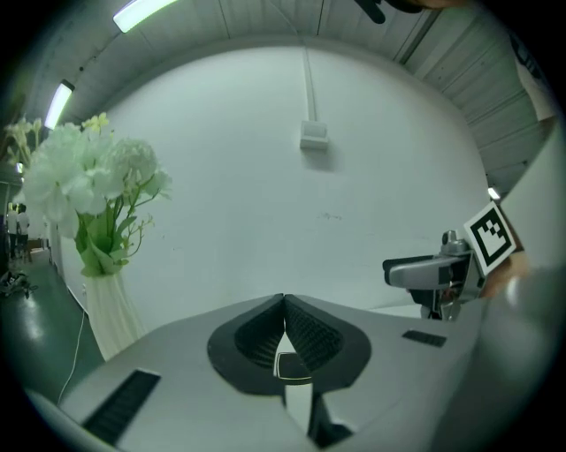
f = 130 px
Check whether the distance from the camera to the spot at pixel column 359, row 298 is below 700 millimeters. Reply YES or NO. YES
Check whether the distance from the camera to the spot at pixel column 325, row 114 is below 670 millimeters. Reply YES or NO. YES
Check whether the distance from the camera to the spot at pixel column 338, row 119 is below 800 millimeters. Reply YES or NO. YES
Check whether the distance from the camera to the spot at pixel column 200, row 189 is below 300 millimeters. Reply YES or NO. NO
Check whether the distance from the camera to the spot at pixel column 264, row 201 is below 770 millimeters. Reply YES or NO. YES
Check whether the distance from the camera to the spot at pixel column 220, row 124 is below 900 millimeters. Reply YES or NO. YES
